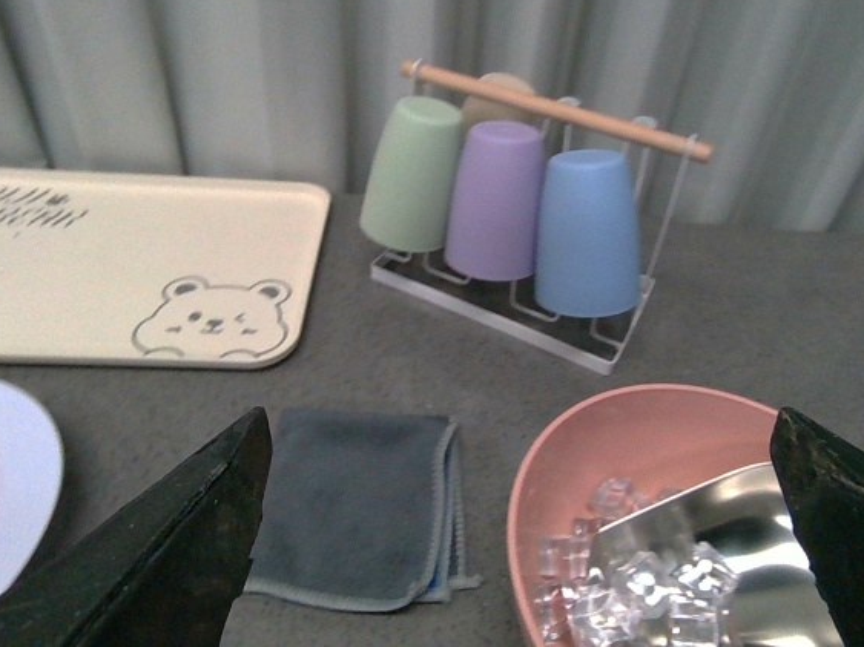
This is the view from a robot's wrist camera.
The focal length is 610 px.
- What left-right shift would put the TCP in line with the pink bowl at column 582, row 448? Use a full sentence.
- The side-to-side move that centers the gripper on the pink bowl at column 582, row 448 is 6 cm right.
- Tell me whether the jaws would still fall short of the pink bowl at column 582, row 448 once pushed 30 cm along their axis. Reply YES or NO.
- NO.
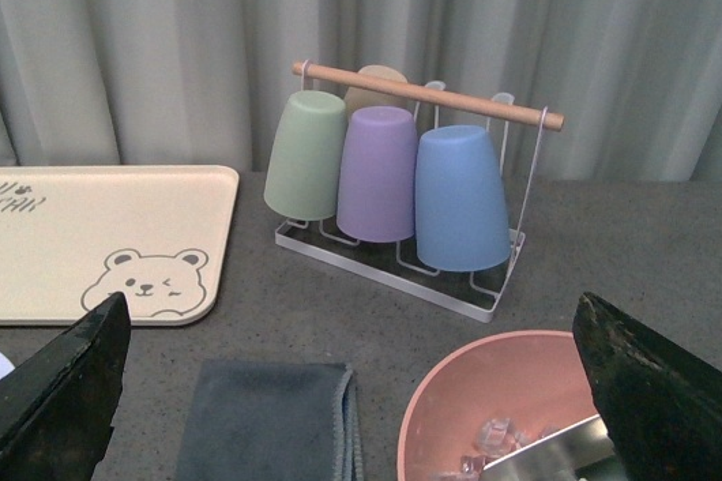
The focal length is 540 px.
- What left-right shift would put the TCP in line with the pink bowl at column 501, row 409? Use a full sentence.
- The side-to-side move that centers the gripper on the pink bowl is 12 cm right.
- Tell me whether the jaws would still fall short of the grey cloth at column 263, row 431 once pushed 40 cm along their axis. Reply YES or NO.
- NO.
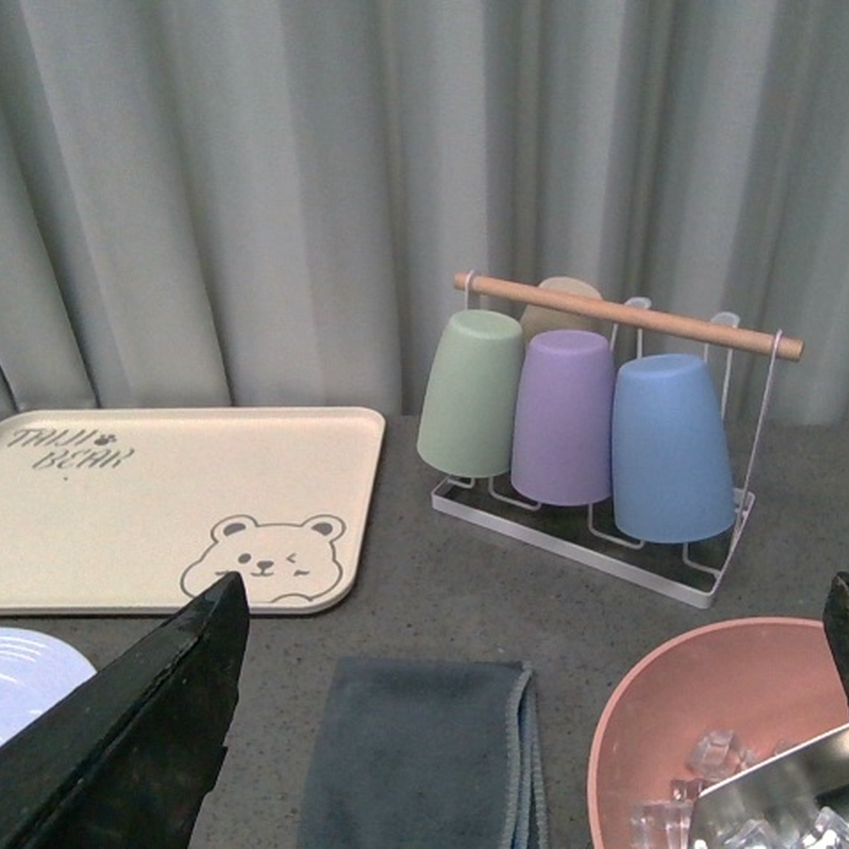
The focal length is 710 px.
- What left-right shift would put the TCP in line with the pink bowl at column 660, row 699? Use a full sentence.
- The side-to-side move that centers the gripper on the pink bowl at column 660, row 699 is 8 cm right.
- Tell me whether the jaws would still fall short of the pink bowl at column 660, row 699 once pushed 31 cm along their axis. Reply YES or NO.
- NO.
